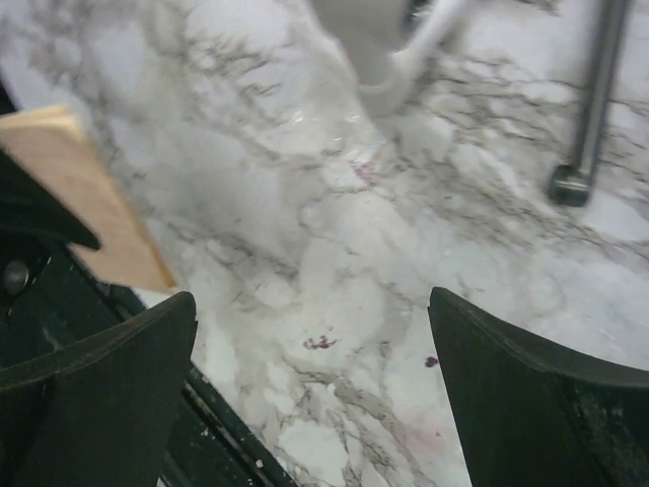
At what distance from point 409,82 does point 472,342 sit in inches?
8.59

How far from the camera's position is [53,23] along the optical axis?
39.3 cm

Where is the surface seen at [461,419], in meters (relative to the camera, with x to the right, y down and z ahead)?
(0.038, 0.049, 0.112)

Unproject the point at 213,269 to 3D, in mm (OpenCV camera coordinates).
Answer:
(-94, 19, 328)

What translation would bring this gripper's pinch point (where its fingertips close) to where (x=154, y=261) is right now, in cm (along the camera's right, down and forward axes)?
(-8.4, -1.2, 5.6)

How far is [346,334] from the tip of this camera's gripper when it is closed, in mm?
155

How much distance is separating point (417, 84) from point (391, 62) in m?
0.064

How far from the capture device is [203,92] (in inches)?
13.45

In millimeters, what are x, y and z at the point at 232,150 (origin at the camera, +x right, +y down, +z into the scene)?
(-79, -80, 330)

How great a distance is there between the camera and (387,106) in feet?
0.898

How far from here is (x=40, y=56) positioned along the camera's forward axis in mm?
395

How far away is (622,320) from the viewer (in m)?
0.250

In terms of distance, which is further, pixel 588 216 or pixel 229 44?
pixel 229 44

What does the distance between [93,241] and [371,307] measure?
0.184 m

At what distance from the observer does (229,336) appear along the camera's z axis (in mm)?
320

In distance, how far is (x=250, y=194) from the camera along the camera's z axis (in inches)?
12.73

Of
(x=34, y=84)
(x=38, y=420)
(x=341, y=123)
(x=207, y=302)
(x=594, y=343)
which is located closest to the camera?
(x=38, y=420)

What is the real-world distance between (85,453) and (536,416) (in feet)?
0.290

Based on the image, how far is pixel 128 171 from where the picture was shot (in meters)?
0.357

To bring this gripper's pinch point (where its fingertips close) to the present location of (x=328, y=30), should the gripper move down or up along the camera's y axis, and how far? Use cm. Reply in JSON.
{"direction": "up", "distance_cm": 12.3}

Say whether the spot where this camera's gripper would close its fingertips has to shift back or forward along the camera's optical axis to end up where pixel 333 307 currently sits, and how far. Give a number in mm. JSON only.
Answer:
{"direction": "forward", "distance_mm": 151}

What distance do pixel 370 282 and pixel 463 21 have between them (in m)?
0.203

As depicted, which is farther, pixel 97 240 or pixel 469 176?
pixel 469 176

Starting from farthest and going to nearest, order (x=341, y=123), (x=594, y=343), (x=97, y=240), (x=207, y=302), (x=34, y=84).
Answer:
(x=34, y=84) > (x=207, y=302) > (x=341, y=123) > (x=594, y=343) > (x=97, y=240)

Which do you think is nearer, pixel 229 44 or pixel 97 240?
pixel 97 240

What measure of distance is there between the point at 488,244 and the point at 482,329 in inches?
7.56

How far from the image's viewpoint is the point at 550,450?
0.067m
